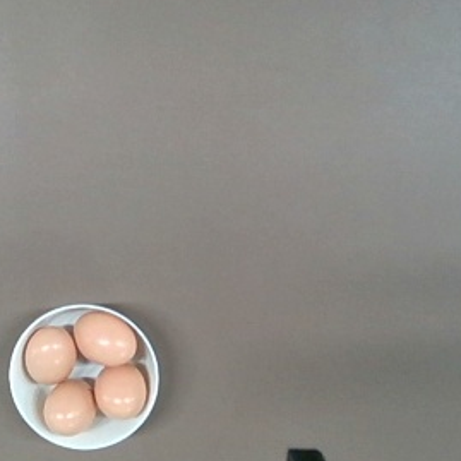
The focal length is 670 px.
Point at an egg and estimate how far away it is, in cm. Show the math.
Position in the image: (105, 338)
Edges: (76, 339), (136, 339)
Size in pixels = 136 - 76 = 60 px
Actual size ≈ 4.8 cm
Distance = focal length · actual size / size in pixels = 670 · 4.8 / 60 = 53.6 cm
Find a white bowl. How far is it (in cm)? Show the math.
Position in the image: (108, 432)
Edges: (31, 324), (135, 428)
Size in pixels = √((135 - 31)² + (428 - 324)²) = 147 px
Actual size ≈ 11.8 cm
Distance = focal length · actual size / size in pixels = 670 · 11.8 / 147 = 53.8 cm
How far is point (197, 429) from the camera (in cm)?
57.4
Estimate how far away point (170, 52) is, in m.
0.54
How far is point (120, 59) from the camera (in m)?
0.54
